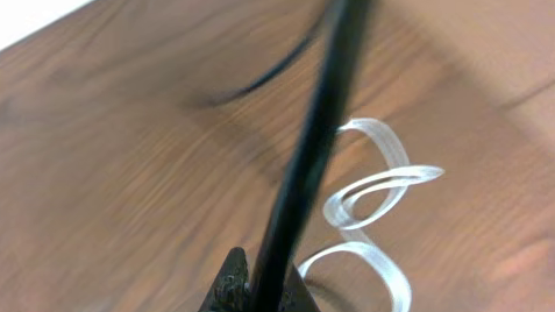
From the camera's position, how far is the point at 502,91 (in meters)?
0.450

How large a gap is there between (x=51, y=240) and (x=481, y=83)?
0.502 metres

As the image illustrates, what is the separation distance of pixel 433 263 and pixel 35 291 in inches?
15.01

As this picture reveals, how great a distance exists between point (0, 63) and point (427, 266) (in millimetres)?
508

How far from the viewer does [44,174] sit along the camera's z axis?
0.367 m

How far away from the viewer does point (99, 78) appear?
16.11 inches

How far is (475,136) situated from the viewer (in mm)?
443

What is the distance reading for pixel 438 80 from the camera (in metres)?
0.462

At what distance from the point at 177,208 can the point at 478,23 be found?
378 mm

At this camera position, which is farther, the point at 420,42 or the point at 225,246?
the point at 420,42

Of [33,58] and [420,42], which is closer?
[33,58]

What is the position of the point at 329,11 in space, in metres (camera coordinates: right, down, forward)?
(0.066, -0.184, 0.481)

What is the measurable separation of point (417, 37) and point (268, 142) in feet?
0.779

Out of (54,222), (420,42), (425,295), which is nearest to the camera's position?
(54,222)

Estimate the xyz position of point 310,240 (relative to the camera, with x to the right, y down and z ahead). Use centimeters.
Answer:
(3.1, 8.4, 38.1)

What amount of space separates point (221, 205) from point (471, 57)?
0.336 metres

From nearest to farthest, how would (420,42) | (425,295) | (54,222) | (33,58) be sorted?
(54,222), (425,295), (33,58), (420,42)

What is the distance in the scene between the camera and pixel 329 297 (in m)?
0.365

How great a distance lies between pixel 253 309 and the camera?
0.065m

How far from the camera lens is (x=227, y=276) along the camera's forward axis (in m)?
0.078

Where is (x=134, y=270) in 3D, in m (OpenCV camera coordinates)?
(-0.136, 0.109, 0.349)

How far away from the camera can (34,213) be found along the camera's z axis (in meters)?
0.353

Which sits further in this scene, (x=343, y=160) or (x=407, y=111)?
(x=407, y=111)
